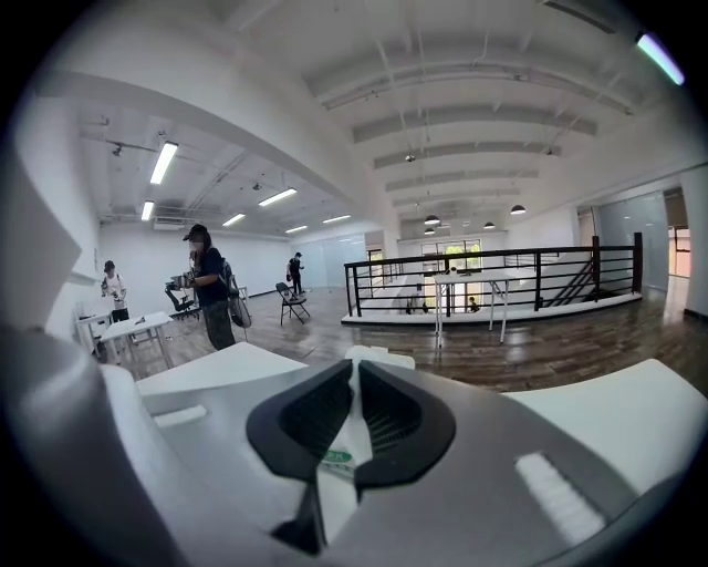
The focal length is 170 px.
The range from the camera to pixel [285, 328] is 2.676 m.
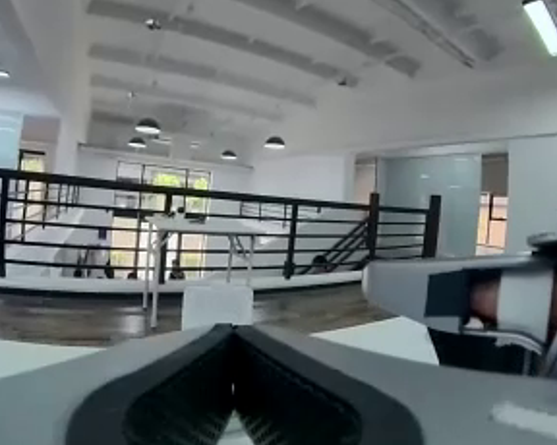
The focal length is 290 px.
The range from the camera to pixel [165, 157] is 5.243 m.
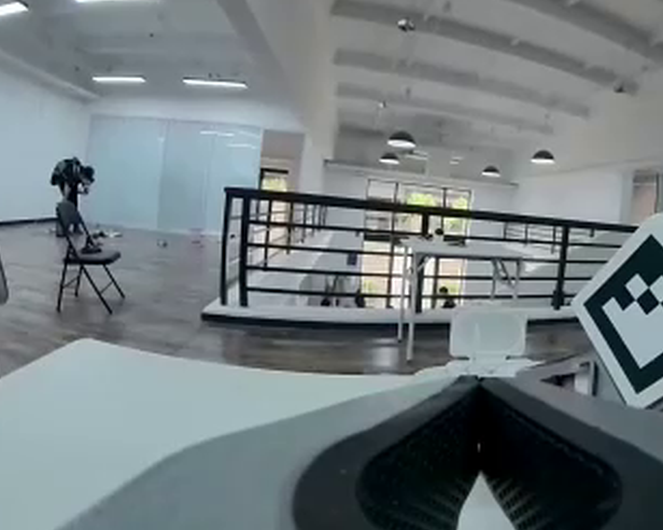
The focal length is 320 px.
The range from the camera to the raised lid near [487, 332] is 0.302 m.
